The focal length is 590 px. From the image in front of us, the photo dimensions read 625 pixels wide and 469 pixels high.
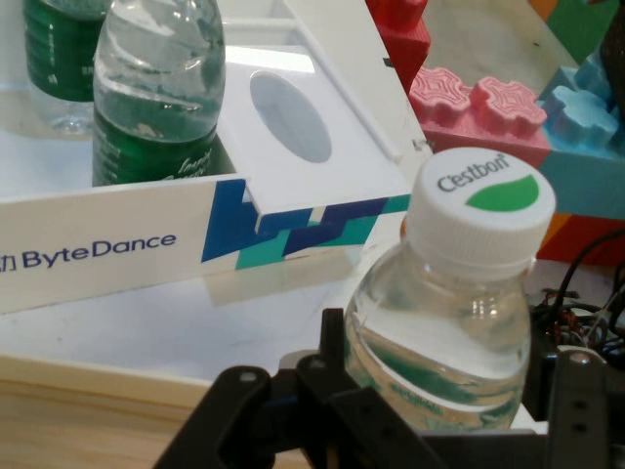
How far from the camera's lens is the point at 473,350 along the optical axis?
15.1 centimetres

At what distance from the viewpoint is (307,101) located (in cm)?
37.6

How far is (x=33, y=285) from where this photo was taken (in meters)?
0.299

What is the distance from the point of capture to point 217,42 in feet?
0.860

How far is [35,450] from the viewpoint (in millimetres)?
264

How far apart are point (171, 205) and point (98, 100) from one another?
59mm

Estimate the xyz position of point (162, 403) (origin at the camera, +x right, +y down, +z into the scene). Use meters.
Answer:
(-0.073, 0.082, 0.289)

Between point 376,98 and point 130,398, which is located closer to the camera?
point 130,398

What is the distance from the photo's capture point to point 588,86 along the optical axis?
3.914 feet

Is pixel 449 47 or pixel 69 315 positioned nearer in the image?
pixel 69 315

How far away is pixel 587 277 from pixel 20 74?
3.985 feet

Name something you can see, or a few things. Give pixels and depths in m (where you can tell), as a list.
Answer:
- held bottle (449, 322)
- box wall (108, 250): 0.302 m

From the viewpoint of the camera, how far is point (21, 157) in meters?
0.376

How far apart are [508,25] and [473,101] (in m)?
1.242

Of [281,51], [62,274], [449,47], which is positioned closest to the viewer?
[62,274]

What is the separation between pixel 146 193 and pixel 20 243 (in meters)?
0.060

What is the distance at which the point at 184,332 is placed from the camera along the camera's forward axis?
0.327m

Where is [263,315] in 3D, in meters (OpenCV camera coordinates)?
(-0.029, 0.048, 0.348)
